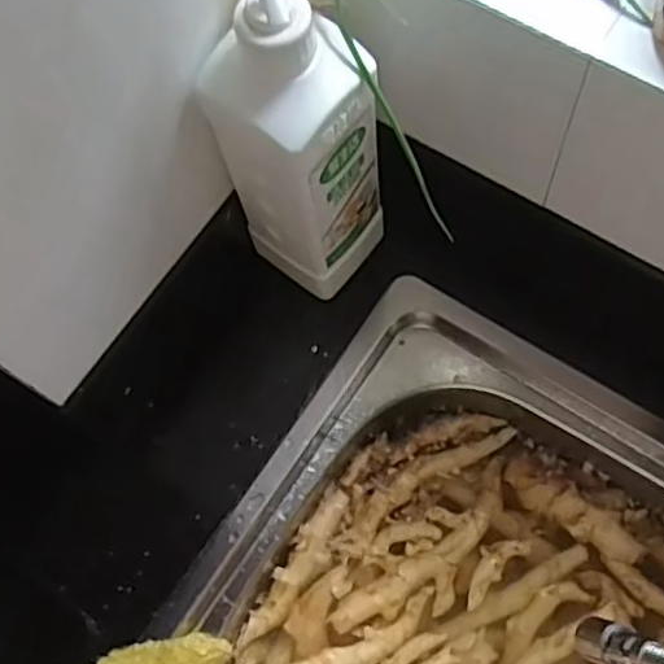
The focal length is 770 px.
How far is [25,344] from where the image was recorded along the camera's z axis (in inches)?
17.36

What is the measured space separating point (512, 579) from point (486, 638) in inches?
1.94

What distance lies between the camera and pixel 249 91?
417mm

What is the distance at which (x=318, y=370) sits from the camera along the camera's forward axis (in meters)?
0.589

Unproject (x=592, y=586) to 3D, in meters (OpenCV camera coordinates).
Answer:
(0.197, 0.193, 0.566)

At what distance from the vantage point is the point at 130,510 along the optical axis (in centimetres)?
57.3

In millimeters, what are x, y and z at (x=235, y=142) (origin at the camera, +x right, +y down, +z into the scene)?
(-57, -112, 475)

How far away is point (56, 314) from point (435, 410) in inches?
12.20

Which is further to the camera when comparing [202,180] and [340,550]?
[340,550]

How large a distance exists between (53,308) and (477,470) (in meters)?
0.341

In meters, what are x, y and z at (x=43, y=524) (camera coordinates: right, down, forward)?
(-0.205, 0.138, 0.553)

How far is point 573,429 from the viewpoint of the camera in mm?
580

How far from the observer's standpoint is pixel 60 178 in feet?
1.323

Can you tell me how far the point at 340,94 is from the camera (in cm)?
42.6

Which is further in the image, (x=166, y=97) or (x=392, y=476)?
(x=392, y=476)

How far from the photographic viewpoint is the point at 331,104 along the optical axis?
424mm

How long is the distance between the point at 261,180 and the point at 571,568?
1.198 ft

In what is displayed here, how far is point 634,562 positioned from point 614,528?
2.9cm

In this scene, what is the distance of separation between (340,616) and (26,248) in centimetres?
34.7

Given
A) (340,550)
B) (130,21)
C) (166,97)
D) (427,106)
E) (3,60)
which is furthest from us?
(340,550)

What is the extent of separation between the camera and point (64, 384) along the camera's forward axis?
0.496 metres

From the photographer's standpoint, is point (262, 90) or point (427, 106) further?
point (427, 106)

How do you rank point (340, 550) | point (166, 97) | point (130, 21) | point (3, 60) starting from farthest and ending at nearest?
point (340, 550) > point (166, 97) > point (130, 21) > point (3, 60)
